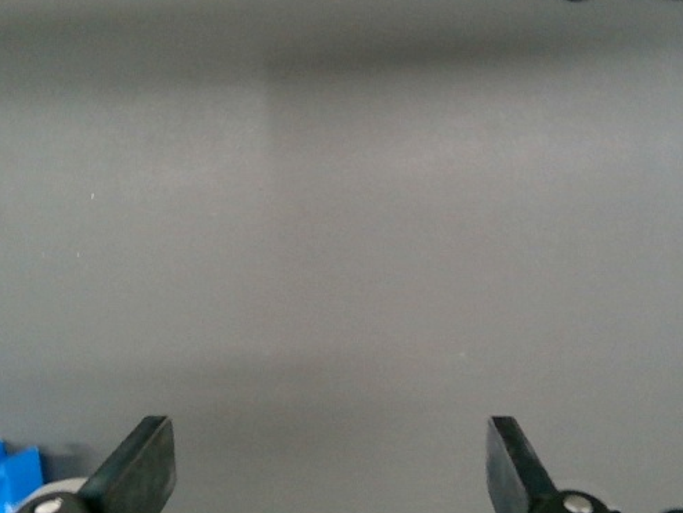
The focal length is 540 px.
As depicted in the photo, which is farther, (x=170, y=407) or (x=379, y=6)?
(x=170, y=407)

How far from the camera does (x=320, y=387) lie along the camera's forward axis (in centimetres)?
61.4

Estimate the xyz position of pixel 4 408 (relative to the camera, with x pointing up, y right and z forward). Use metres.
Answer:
(-0.185, -0.409, 0.657)

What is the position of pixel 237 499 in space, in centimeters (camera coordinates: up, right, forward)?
(-28.8, -12.3, 63.8)

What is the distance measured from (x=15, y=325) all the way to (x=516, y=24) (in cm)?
66.8

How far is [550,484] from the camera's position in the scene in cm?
11.4

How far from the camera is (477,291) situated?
0.585 metres

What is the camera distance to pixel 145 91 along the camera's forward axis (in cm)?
60.2

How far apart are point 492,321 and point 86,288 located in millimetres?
469

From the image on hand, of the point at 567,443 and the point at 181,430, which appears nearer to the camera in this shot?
the point at 567,443

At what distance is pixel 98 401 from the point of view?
644 mm

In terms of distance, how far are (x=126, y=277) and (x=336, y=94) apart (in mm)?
319

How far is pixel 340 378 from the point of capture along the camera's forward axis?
610 mm

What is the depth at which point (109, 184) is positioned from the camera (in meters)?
0.617

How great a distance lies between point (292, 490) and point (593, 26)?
0.613m

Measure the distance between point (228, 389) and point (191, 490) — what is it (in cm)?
13.4

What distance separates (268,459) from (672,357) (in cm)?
46.6

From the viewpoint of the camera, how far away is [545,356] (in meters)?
0.584

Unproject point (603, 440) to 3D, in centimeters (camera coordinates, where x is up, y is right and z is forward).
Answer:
(-20.4, 29.1, 58.6)

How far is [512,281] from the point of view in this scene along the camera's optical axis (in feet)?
1.905

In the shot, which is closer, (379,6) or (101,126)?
(379,6)
